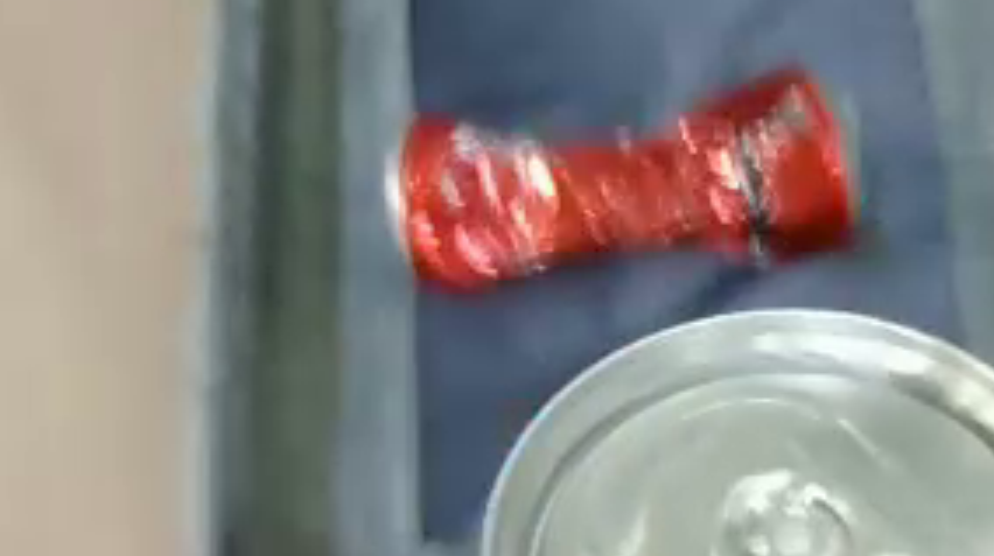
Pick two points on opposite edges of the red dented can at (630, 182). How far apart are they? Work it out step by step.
Real size ≈ 12.2 cm
Opposite edges: (398, 212), (849, 154)
Apparent size = √((849 − 398)² + (212 − 154)²) = 455 px
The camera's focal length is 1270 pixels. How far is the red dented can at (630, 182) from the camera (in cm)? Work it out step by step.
Depth = focal length × real size / apparent size = 1270 × 12.2 / 455 = 34.1 cm
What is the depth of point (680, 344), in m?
0.122
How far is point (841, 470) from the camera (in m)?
0.111
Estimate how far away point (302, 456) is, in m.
0.357
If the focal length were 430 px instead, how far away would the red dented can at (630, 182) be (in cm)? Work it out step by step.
Depth = focal length × real size / apparent size = 430 × 12.2 / 455 = 11.5 cm
